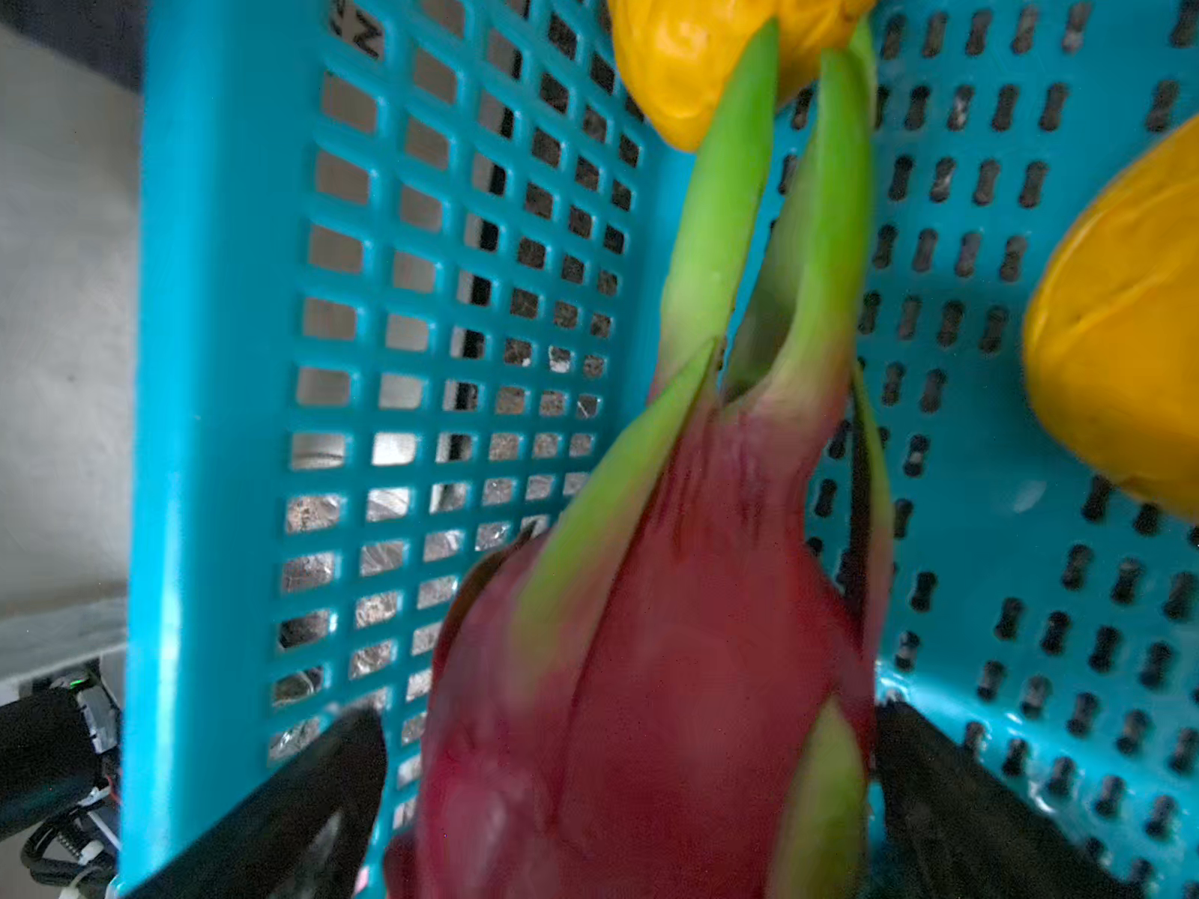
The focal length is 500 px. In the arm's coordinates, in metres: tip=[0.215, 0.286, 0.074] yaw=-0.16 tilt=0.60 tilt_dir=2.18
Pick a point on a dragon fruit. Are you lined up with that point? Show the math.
Dragon fruit: pixel (647, 744)
Going straight down, the gripper lands at: (623, 732)
Offset right in the picture ≈ 0.013 m
Offset up in the picture ≈ 0.012 m (measured parallel to the ground, though from here the point appears below the landing spot)
Picture right, in the arm's axes = (cos(yaw), sin(yaw)) = (cos(-0.16), sin(-0.16)) = (0.987, -0.159)
Picture up, in the arm's axes = (-sin(yaw), cos(yaw)) = (0.159, 0.987)
Move = offset right × picture right + offset up × picture up = 0.013 × (0.987, -0.159) + 0.012 × (0.159, 0.987) = (0.015, 0.010) m
Target = tip + move = (0.215, 0.286) + (0.015, 0.010) = (0.230, 0.296) m
Distance to move = √(0.015² + 0.010²) = 0.018 m
Lined up (within 0.02 m)? 0.018 < 0.02, so yes
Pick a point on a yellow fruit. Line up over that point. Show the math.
Yellow fruit: pixel (1186, 323)
Going straight down, the gripper lands at: (623, 732)
Offset right in the picture ≈ 0.079 m
Offset up in the picture ≈ 0.067 m
Picture right, in the arm's axes = (cos(yaw), sin(yaw)) = (cos(-0.16), sin(-0.16)) = (0.987, -0.159)
Picture up, in the arm's axes = (-sin(yaw), cos(yaw)) = (0.159, 0.987)
Move = offset right × picture right + offset up × picture up = 0.079 × (0.987, -0.159) + 0.067 × (0.159, 0.987) = (0.089, 0.054) m
Target = tip + move = (0.215, 0.286) + (0.089, 0.054) = (0.304, 0.340) m
Distance to move = √(0.089² + 0.054²) = 0.104 m
Lined up before the move (within 0.02 m)? 0.104 ≥ 0.02, so no
